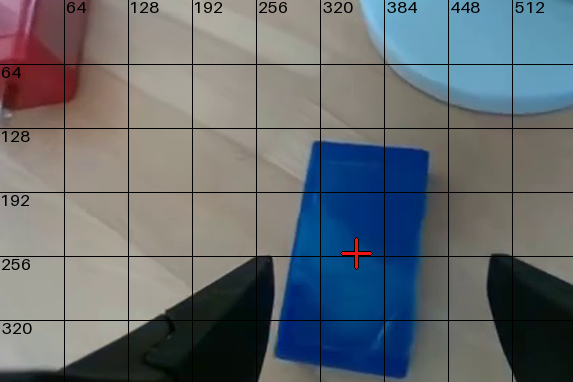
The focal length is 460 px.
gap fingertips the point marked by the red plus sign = 1.4 cm
